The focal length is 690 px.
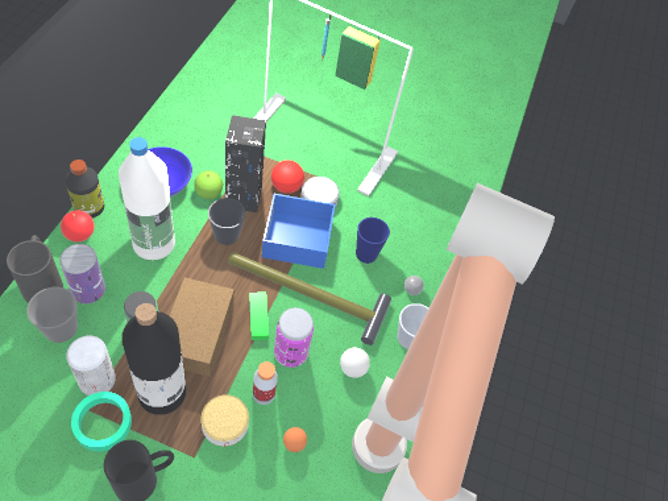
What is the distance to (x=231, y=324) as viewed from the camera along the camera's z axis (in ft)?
4.488

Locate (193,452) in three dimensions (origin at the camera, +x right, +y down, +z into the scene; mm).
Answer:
(-249, 357, 1222)

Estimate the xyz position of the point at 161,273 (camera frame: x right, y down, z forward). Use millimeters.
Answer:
(-356, 47, 1412)

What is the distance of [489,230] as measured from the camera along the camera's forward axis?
0.643m

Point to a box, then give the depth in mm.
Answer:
[202, 322], 1296 mm

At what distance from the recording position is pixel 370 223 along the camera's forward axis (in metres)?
1.456

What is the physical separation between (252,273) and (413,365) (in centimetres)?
59.6

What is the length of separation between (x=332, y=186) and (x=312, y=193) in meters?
0.050

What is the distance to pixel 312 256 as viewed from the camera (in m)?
1.434

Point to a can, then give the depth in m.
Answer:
(91, 364), 1.160 m

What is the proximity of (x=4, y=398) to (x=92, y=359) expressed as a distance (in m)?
0.210

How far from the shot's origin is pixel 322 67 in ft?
5.949

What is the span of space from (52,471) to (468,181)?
42.63 inches

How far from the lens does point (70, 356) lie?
116.3cm

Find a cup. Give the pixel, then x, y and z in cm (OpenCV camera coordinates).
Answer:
(227, 216), at (-23.0, -7.3, 147.7)

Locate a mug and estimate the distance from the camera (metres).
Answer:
[29, 263], 1.333 metres

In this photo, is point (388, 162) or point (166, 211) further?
point (388, 162)

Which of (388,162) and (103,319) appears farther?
(388,162)

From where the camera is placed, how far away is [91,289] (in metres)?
1.314

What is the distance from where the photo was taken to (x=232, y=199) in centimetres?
144.0
